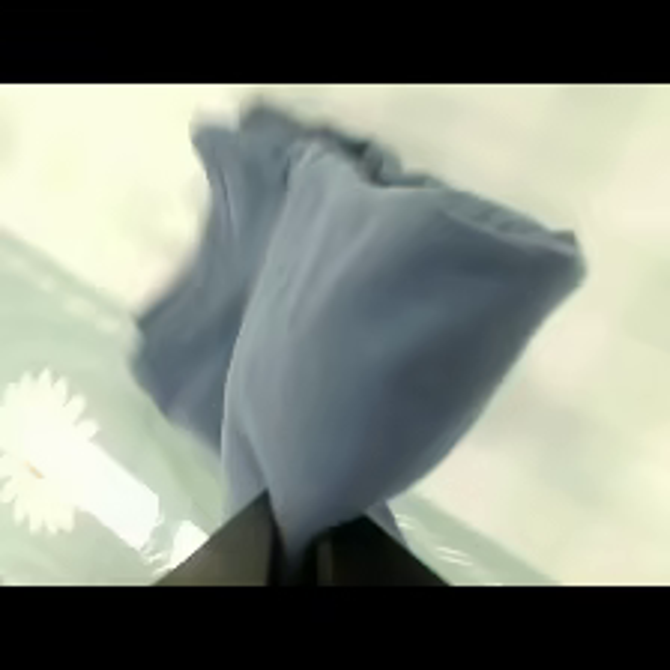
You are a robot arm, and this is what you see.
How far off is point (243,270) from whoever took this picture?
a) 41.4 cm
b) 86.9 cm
a)
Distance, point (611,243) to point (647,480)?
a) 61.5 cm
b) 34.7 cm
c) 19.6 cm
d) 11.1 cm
d)
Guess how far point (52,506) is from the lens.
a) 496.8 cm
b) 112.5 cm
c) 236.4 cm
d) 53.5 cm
d)
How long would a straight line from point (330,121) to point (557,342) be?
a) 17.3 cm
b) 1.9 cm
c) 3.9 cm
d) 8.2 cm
a)
